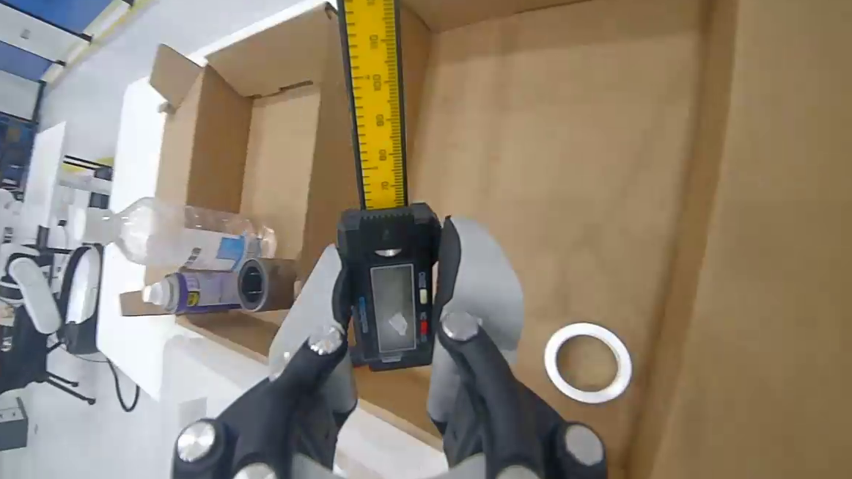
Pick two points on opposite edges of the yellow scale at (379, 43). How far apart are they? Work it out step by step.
Physical size ≈ 1.6 cm
Endpoints: (344, 47), (399, 41)
Size in pixels = √((399 − 344)² + (47 − 41)²) = 55 px
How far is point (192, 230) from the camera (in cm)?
32.8
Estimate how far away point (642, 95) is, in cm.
21.7
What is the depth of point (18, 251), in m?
2.217
